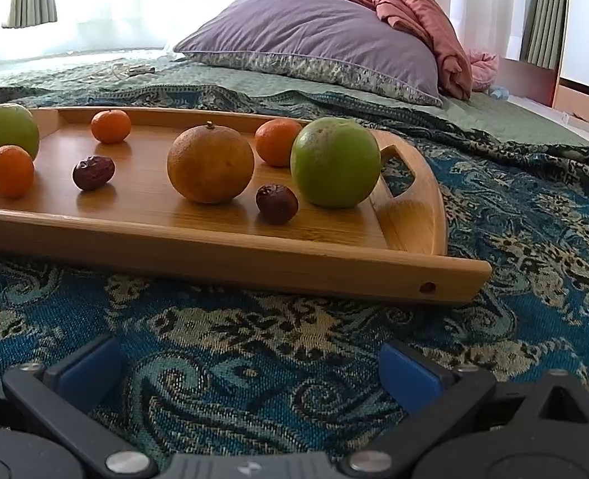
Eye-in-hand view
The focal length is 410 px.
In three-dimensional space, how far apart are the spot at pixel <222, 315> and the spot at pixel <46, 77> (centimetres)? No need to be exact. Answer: 90
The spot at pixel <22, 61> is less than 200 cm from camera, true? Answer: yes
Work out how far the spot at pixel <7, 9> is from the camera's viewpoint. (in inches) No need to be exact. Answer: 48
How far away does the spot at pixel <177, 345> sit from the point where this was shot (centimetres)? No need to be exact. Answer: 16
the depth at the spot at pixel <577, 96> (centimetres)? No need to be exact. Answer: 127
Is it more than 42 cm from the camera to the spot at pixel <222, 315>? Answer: no
